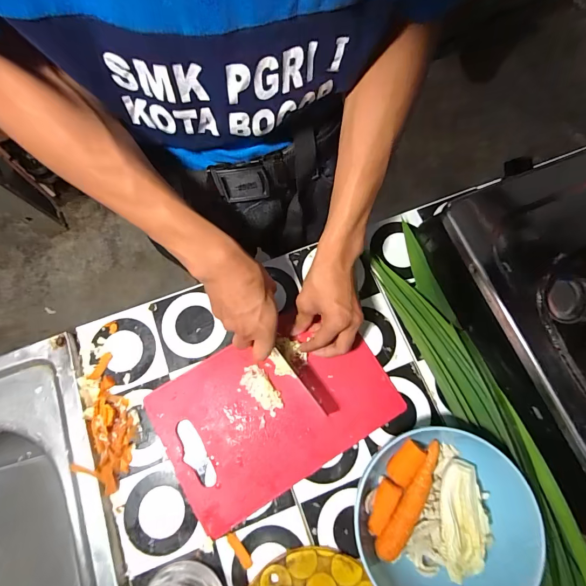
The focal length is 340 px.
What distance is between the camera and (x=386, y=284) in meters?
0.459

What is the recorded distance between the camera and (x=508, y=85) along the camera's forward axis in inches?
61.19

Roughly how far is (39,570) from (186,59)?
1.833 ft

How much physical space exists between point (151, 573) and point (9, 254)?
1402 millimetres

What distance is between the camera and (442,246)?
1.461 ft

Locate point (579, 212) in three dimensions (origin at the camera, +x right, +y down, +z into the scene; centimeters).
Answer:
(34.8, -9.8, 41.4)

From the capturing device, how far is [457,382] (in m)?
0.408

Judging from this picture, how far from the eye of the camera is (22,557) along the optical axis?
38.5cm

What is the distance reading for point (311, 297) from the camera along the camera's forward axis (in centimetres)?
37.8

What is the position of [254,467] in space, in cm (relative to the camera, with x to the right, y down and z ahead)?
(-4.5, 20.5, 39.8)

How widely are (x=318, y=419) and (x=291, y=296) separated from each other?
0.160 metres

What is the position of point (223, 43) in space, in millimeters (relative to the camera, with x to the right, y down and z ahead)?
(-47, -170, 234)

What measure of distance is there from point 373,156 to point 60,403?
457 mm

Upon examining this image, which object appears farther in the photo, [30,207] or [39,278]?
[39,278]

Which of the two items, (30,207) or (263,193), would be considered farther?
(30,207)

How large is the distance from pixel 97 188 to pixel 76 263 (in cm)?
123.2

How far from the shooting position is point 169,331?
453 mm

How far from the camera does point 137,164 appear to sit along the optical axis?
289 millimetres

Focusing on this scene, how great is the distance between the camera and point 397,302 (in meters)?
0.454

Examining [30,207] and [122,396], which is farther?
[30,207]

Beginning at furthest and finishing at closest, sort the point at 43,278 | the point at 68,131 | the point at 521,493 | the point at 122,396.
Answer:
the point at 43,278 → the point at 122,396 → the point at 521,493 → the point at 68,131

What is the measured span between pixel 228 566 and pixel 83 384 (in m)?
0.267

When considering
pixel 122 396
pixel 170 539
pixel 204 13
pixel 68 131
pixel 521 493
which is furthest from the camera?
pixel 122 396
